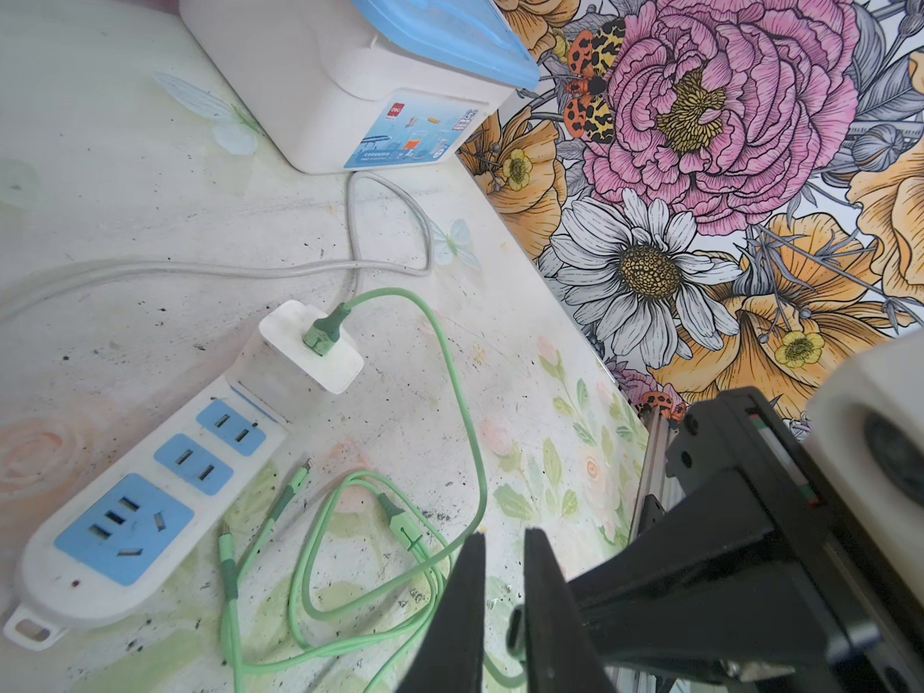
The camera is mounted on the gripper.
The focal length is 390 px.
Is the gripper going to be short of the white-and-blue power strip at (x=146, y=498) even after moving 0.032 metres in the direction it points? Yes or no?
yes
my fingertips and the white cube charger at (x=302, y=360), less than 0.07 metres apart? Yes or no?
no
Find the left/right offset of the white-and-blue power strip at (x=146, y=498) relative to the tips of the gripper. Give it in metres. Just the number. Count right as positive.
-0.175
